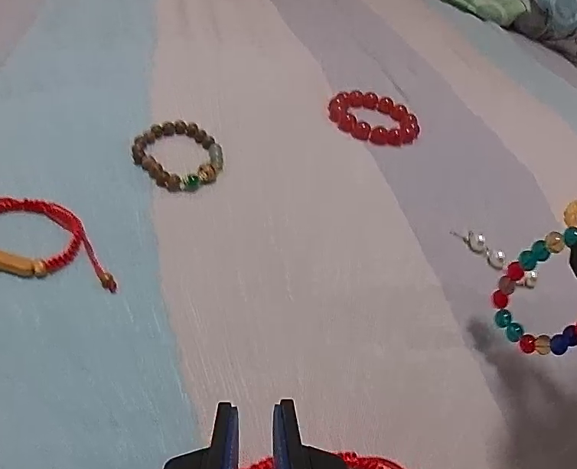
What's the camera depth reading for the spot at (249, 324)?
A. 21.6 centimetres
B. 168.8 centimetres
C. 85.1 centimetres
D. 42.9 centimetres
A
How far away from the viewer does the spot at (66, 167) sit?
A. 42.1 centimetres
B. 26.6 centimetres
C. 66.9 centimetres
B
Depth-wise, the spot at (333, 328) or the spot at (130, 180): which comes first?
A. the spot at (130, 180)
B. the spot at (333, 328)
B
Checking: how far is the spot at (279, 255) from my camera right now?
A. 12.8 centimetres
B. 24.9 centimetres
C. 48.2 centimetres
B
farther from camera: the spot at (440, 269) than the spot at (335, 346)?
A. Yes
B. No
A
How far is the spot at (130, 180) to the spot at (333, 328)?
A. 6.9 centimetres
B. 14.4 centimetres
C. 20.8 centimetres
D. 10.0 centimetres
B
How far do you reckon the spot at (249, 324) is from the spot at (335, 346)?
A. 7.9 centimetres
B. 4.2 centimetres
B
